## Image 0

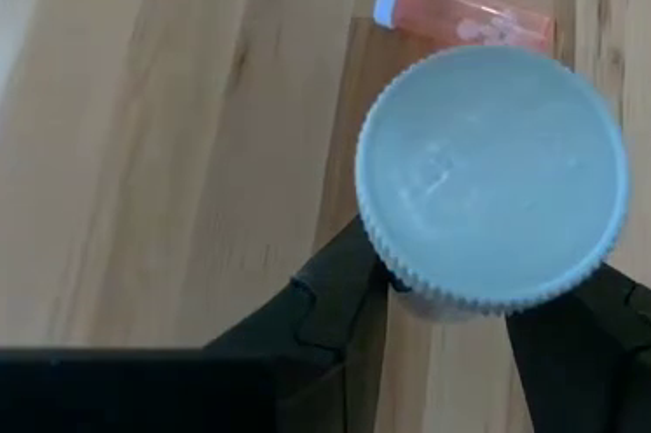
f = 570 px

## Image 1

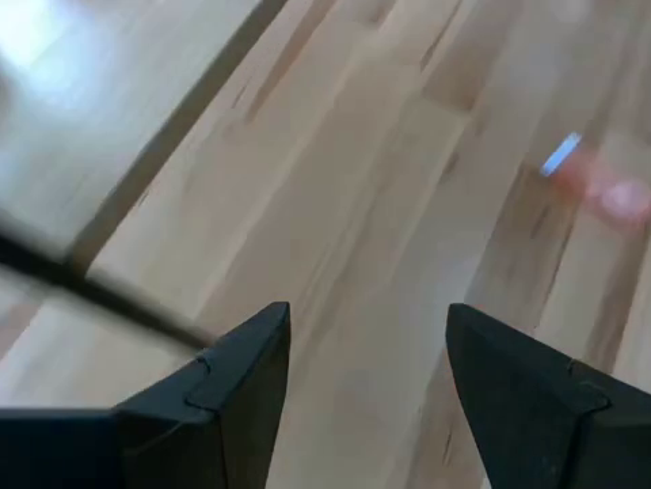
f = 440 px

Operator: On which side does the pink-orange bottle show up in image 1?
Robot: Right
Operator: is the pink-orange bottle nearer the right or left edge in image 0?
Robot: Right
